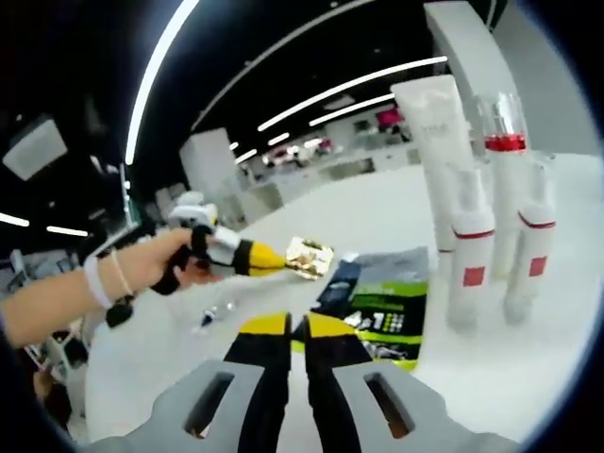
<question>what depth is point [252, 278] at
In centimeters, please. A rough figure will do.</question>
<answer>32 centimeters</answer>
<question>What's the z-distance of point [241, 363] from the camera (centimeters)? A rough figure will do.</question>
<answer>6 centimeters</answer>
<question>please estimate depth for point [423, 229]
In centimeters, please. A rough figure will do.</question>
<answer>26 centimeters</answer>
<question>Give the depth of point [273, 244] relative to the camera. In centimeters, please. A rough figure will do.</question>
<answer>44 centimeters</answer>
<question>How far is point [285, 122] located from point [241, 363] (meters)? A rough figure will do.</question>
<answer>4.47 meters</answer>
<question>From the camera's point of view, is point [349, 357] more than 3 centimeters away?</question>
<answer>Yep</answer>
